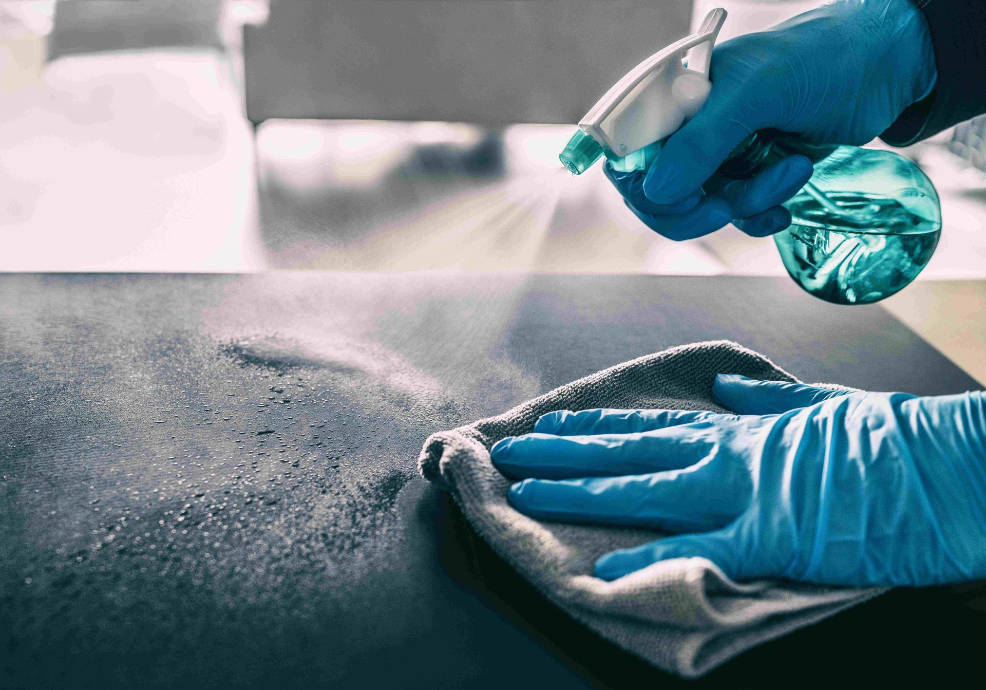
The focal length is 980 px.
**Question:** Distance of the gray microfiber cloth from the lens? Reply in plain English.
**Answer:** 39.3 centimeters, roughly.

